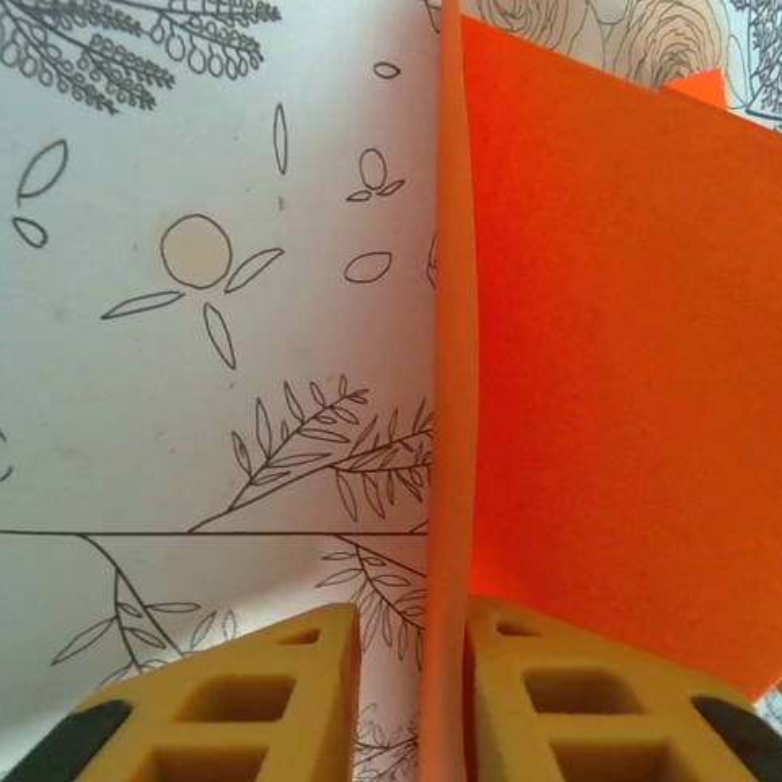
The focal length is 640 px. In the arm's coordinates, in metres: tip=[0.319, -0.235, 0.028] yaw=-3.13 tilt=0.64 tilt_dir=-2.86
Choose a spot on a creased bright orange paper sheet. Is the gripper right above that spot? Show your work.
Creased bright orange paper sheet: pixel (689, 465)
Going straight down, the gripper lands at: (342, 573)
Error right in the picture ≈ 0.043 m
Error up in the picture ≈ 0.020 m
Picture right, in the arm's axes = (cos(yaw), sin(yaw)) = (cos(-3.13), sin(-3.13)) = (-1.000, -0.012)
Picture up, in the arm's axes = (-sin(yaw), cos(yaw)) = (0.012, -1.000)
Move = error right × picture right + error up × picture up = 0.043 × (-1.000, -0.012) + 0.020 × (0.012, -1.000) = (-0.043, -0.021) m
New position = tip + move = (0.319, -0.235) + (-0.043, -0.021) = (0.276, -0.256) m
Length of the move = √((-0.043)² + (-0.021)²) = 0.048 m
Lined up (within 0.02 m)? 0.048 ≥ 0.02, so no
